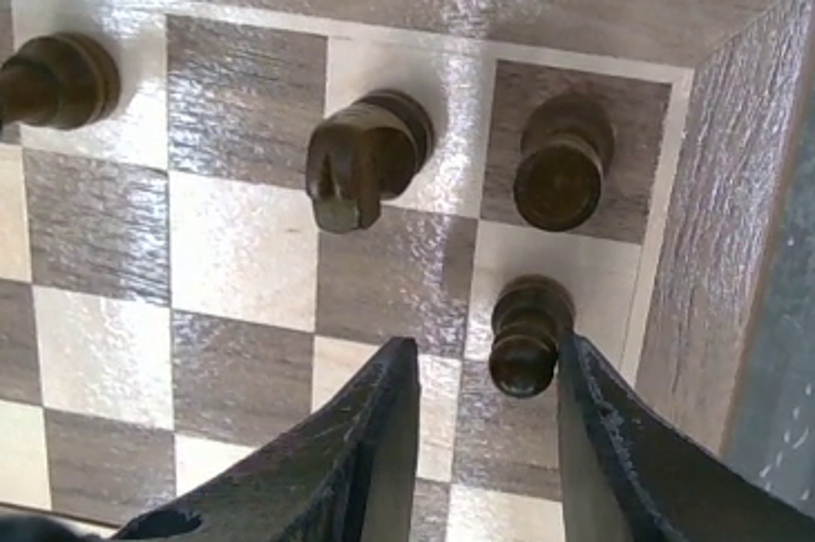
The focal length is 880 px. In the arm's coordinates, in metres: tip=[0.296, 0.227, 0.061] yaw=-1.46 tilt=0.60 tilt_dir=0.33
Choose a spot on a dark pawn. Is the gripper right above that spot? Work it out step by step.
Dark pawn: pixel (56, 83)
Spot straight below the gripper: (489, 353)
Error right in the image ≈ -0.077 m
Error up in the image ≈ 0.043 m
Image right, in the arm's axes = (cos(yaw), sin(yaw)) = (cos(-1.46), sin(-1.46)) = (0.111, -0.994)
Image up, in the arm's axes = (-sin(yaw), cos(yaw)) = (0.994, 0.111)
Move = error right · image right + error up · image up = -0.077 · (0.111, -0.994) + 0.043 · (0.994, 0.111) = (0.034, 0.081) m
Target = tip + move = (0.296, 0.227) + (0.034, 0.081) = (0.330, 0.308) m
Length of the move = √(0.034² + 0.081²) = 0.088 m
Lined up (within 0.02 m)? 0.088 ≥ 0.02, so no
